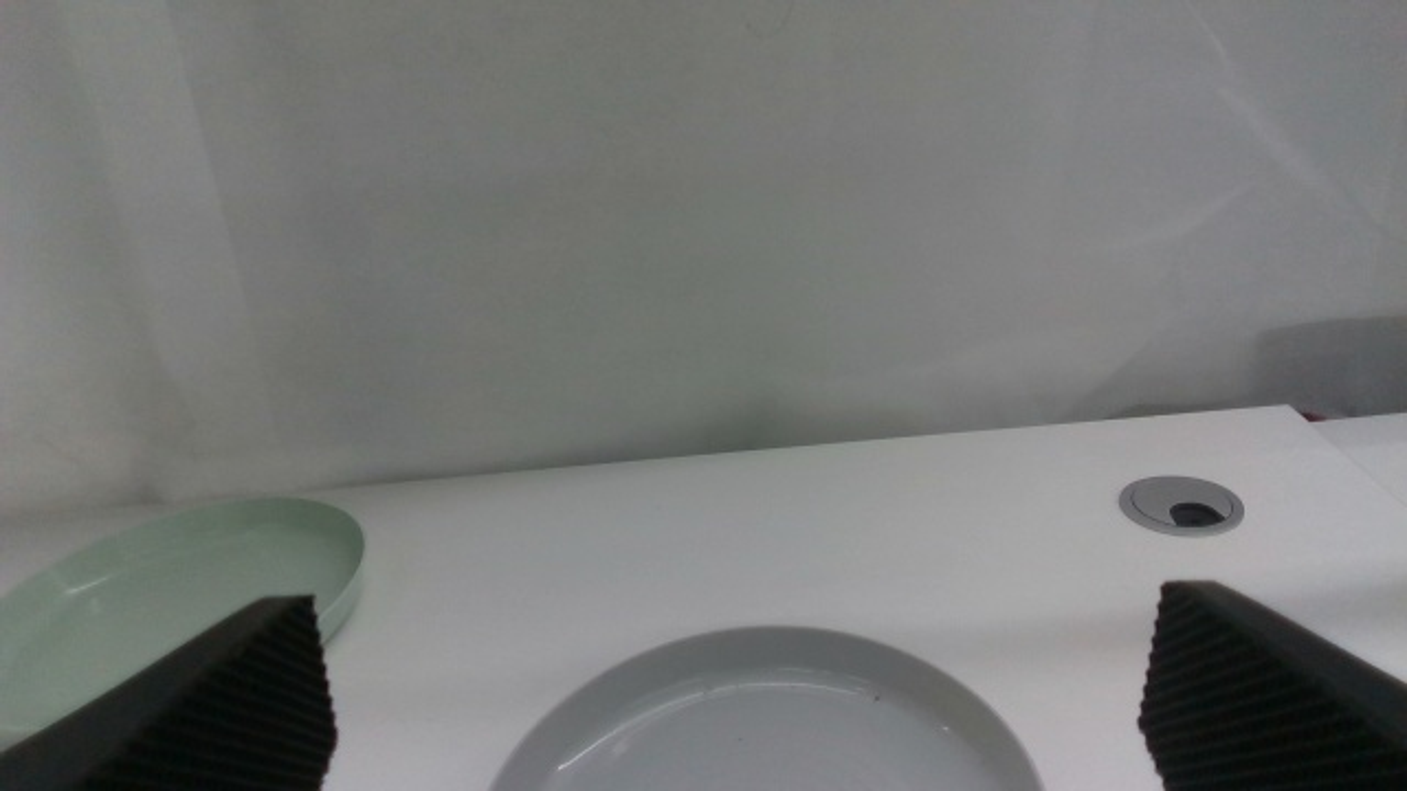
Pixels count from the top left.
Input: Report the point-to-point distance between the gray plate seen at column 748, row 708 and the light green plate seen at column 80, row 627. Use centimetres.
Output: About 34.8 cm.
